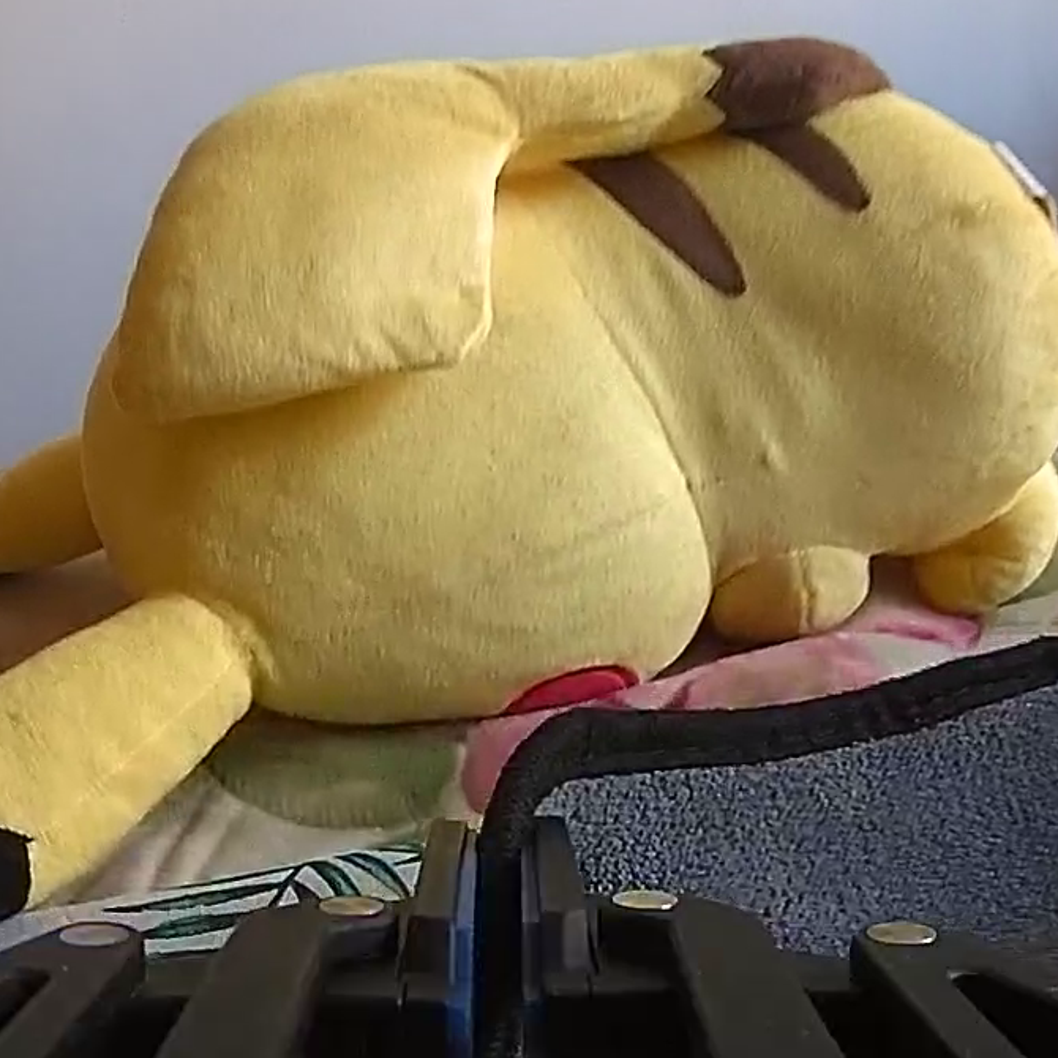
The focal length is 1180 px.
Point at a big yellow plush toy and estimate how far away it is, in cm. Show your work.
Pixel: (482, 384)
Edges: (284, 87), (485, 714)
Size in pixels = √((485 - 284)² + (714 - 87)²) = 658 px
True size ≈ 21.6 cm
Distance from the camera = focal length × true size / size in pixels = 1180 × 21.6 / 658 = 38.7 cm
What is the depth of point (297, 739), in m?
0.374
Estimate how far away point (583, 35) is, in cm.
126.8
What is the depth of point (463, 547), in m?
0.357
